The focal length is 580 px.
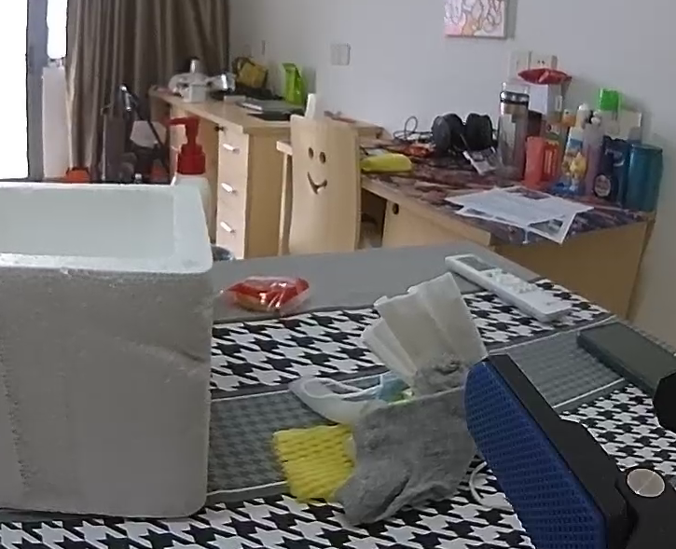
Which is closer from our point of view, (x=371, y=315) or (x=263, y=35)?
(x=371, y=315)

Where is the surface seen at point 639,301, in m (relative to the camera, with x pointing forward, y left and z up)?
(1.308, -0.762, -0.091)

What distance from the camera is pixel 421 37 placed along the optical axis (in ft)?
6.356

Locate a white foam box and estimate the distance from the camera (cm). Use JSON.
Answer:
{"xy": [44, 336], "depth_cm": 24.7}

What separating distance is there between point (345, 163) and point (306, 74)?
163.7 centimetres

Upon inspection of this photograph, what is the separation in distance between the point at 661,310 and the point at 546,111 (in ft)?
1.947

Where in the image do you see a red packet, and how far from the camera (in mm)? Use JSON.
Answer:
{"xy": [269, 292], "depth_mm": 590}

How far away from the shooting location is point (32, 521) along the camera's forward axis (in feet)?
0.928

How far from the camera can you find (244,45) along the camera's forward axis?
3.510 meters

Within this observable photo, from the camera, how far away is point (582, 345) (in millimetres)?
571

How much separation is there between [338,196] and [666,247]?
2.701 ft

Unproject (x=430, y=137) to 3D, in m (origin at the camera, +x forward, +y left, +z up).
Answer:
(1.768, -0.299, 0.421)

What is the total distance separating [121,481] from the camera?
0.291 metres

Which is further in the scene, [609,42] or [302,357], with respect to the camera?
[609,42]

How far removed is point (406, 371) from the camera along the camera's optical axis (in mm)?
412

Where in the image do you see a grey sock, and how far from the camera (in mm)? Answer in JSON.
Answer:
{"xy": [412, 453], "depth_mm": 350}

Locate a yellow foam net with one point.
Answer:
(311, 460)

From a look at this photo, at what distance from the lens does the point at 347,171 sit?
132.3cm

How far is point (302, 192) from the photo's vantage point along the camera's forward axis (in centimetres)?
155.5

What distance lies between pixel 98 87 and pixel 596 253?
338.7cm

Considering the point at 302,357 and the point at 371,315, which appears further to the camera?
the point at 371,315
